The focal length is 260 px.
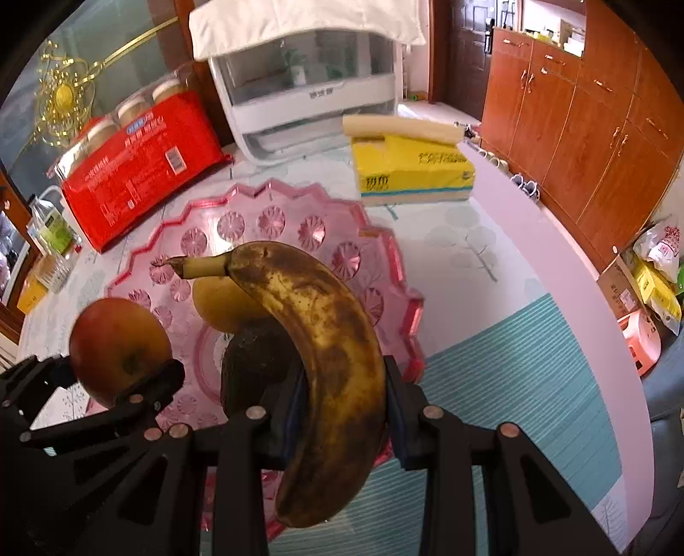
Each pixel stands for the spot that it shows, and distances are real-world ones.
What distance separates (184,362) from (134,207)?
295 mm

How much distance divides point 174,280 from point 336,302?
0.199 m

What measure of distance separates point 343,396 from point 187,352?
18.9 centimetres

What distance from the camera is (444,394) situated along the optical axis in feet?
0.579

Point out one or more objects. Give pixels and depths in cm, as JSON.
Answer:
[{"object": "spotted banana", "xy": [325, 351], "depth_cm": 9.9}, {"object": "red pack", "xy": [141, 167], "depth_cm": 28.1}]

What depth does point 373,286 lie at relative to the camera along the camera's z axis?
0.171 m

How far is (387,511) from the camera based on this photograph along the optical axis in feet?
0.445

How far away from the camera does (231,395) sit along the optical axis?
14.5 cm

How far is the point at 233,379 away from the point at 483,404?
18.0 cm

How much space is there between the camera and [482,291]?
216mm

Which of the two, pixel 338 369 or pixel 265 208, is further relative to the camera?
pixel 265 208

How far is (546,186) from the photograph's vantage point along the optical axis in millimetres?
1199

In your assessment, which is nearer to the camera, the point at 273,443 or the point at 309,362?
the point at 273,443

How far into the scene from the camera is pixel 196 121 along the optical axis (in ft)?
0.994

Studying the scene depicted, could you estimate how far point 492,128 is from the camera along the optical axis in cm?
142.8

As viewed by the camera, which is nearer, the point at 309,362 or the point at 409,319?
the point at 309,362

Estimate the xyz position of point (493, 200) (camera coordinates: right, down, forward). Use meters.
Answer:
(0.191, -0.119, 0.277)

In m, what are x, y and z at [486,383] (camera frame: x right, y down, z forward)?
(0.113, 0.070, 0.175)
